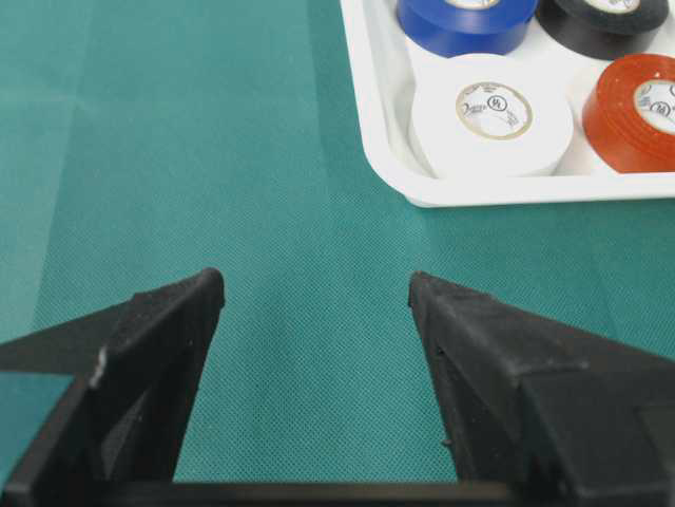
1. At what distance from the camera does the spot at (123,255) appear? In inches, please.
12in
2. At what distance from the camera does the spot at (45,377) appear? In inches, please.
3in
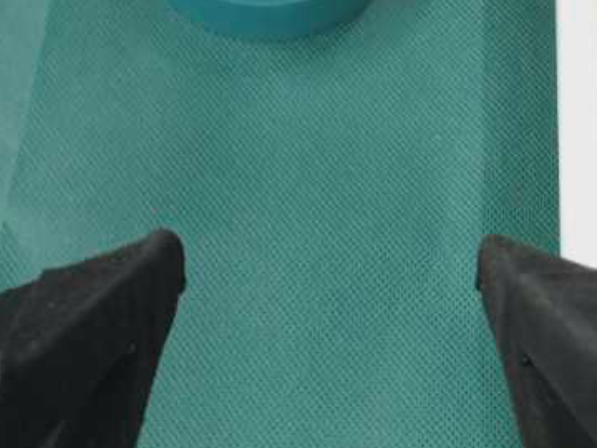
3. At what distance from the camera does the spot at (377,150) appear? In inches, please.
11in
4. At what distance from the camera does the spot at (83,443) appear? In inches, please.
5in
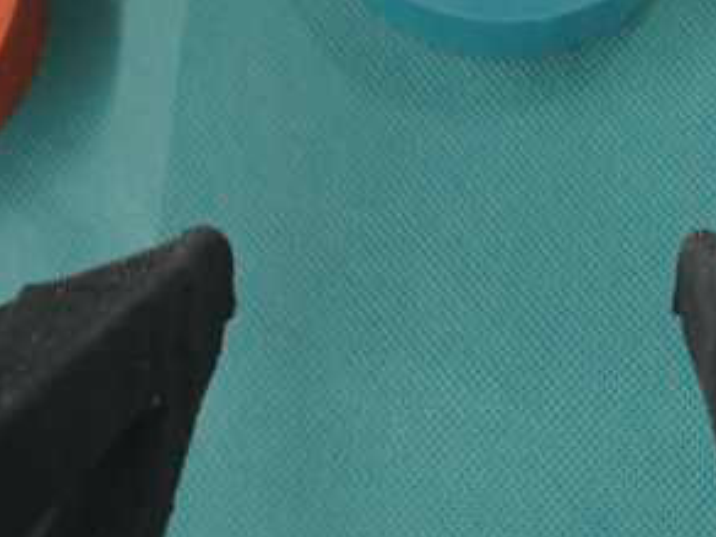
5. At what distance from the camera does the spot at (50,503) appear? In inches, please.
4in
6. At what distance from the camera does the spot at (87,207) appear? In inches, please.
11in
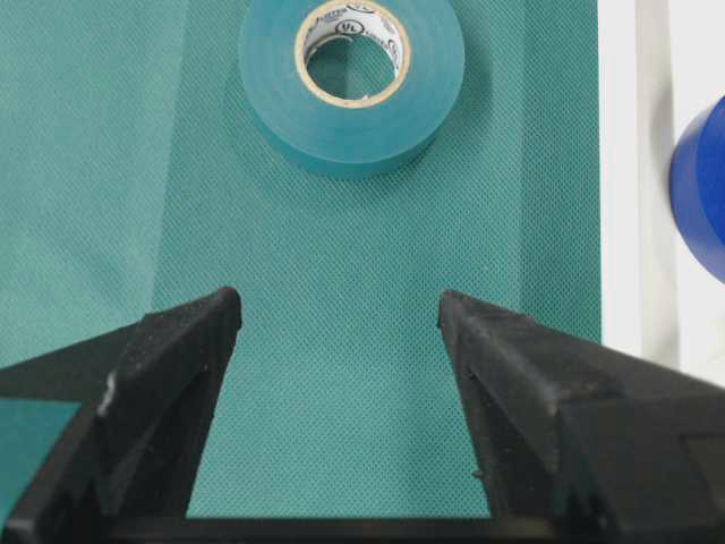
7. At what distance from the camera does the spot at (334,295) appear? In inches, please.
9in
8. At what distance from the camera does the spot at (415,322) appear? In inches, please.
9in
